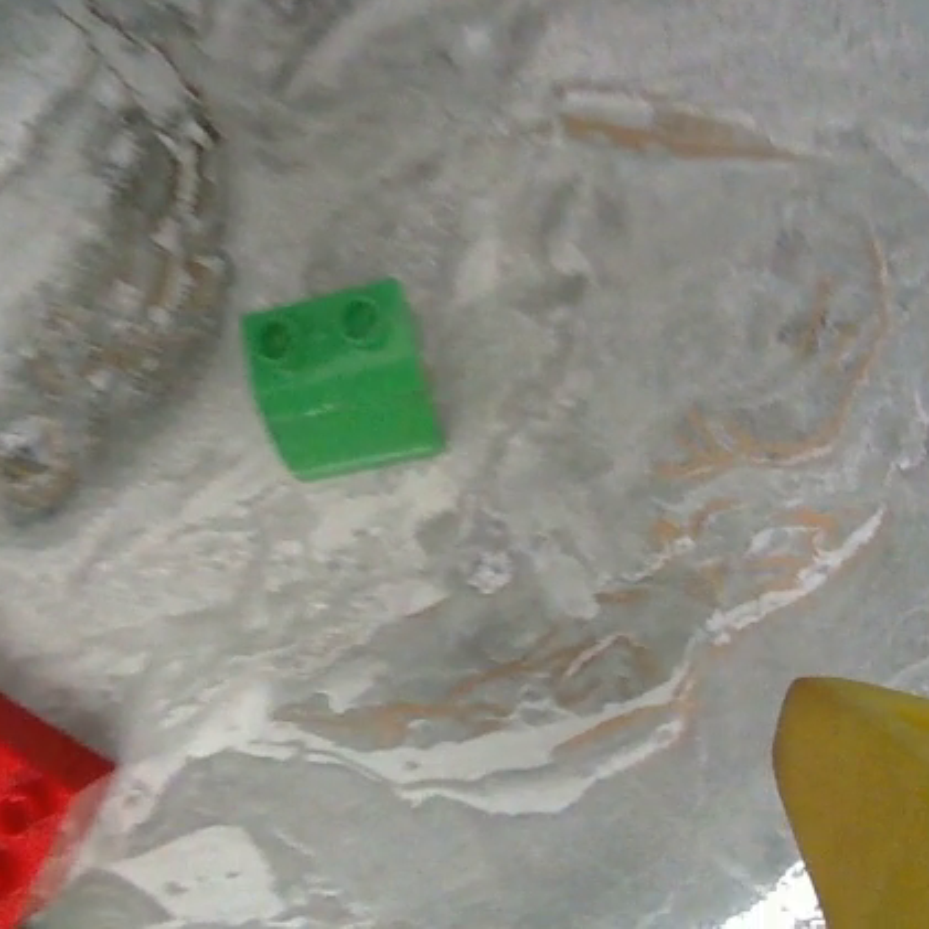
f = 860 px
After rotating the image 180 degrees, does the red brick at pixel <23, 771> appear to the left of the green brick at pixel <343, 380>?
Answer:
no
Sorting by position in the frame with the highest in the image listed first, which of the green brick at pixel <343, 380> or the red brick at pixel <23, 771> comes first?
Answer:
the green brick
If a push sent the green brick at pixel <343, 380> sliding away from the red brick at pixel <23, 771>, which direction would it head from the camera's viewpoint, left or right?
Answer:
right
